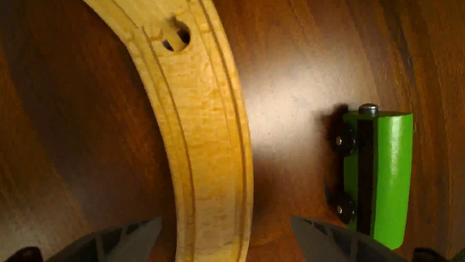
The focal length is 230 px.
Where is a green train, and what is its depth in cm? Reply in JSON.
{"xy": [373, 139], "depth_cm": 10.2}
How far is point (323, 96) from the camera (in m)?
0.127
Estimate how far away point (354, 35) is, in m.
0.121
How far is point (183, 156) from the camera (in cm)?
10.7
